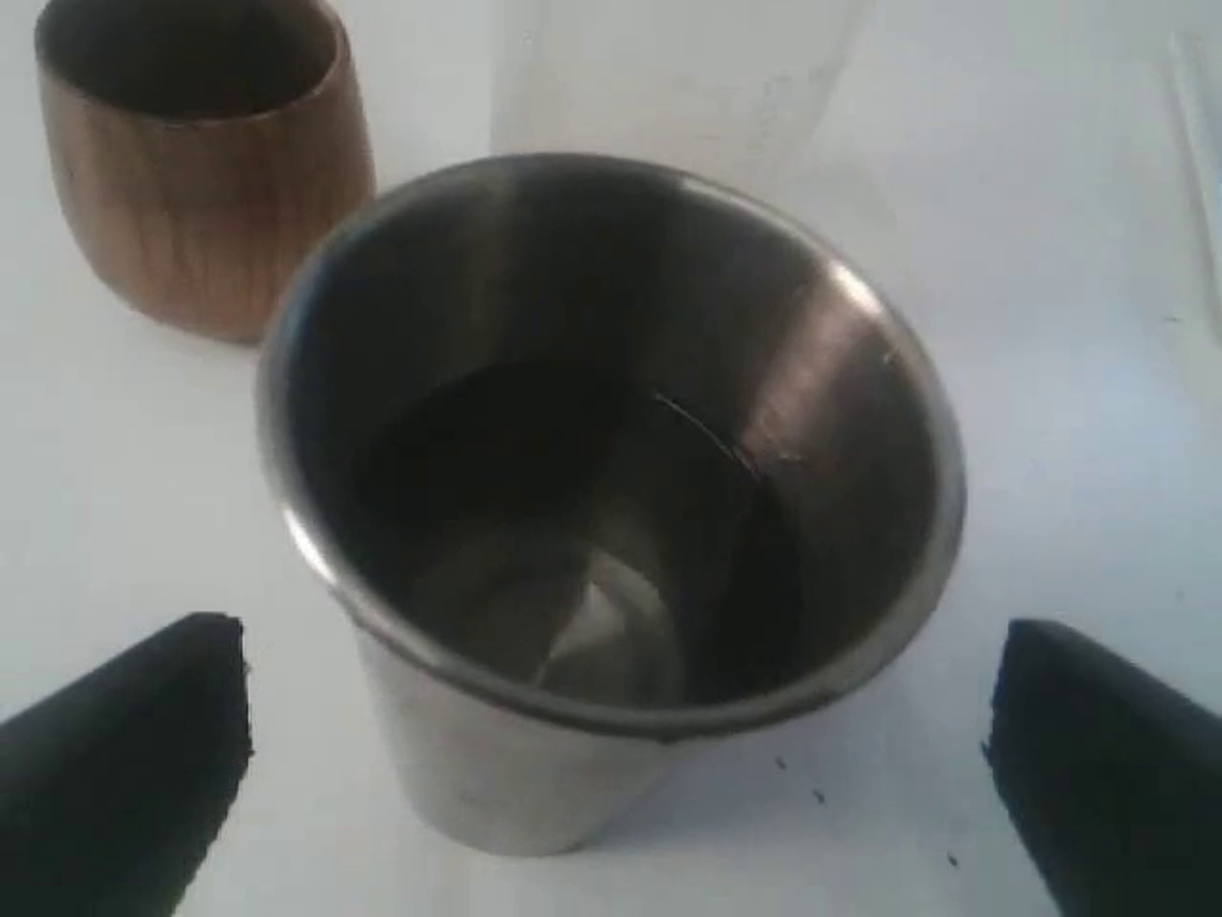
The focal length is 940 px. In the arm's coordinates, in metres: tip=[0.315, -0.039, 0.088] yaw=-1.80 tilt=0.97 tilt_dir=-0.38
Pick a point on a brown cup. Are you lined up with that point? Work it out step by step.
Brown cup: at (176, 157)
Spot straight below the gripper: (516, 825)
Offset right in the picture ≈ -0.090 m
Offset up in the picture ≈ 0.126 m
Picture right, in the arm's axes = (cos(yaw), sin(yaw)) = (cos(-1.80), sin(-1.80)) = (-0.227, -0.974)
Picture up, in the arm's axes = (-sin(yaw), cos(yaw)) = (0.974, -0.227)
Move = offset right · picture right + offset up · picture up = -0.090 · (-0.227, -0.974) + 0.126 · (0.974, -0.227) = (0.143, 0.059) m
Goal = tip + move = (0.315, -0.039) + (0.143, 0.059) = (0.458, 0.020) m
Distance to move = √(0.143² + 0.059²) = 0.155 m
Lined up (within 0.02 m)? 0.155 ≥ 0.02, so no
